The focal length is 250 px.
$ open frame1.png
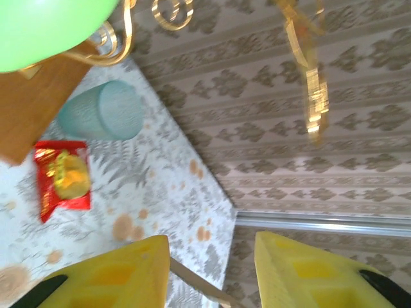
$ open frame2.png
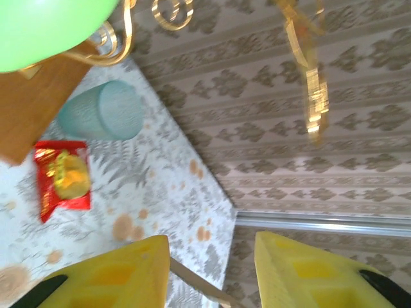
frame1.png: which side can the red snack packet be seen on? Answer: left
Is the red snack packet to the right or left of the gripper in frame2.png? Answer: left
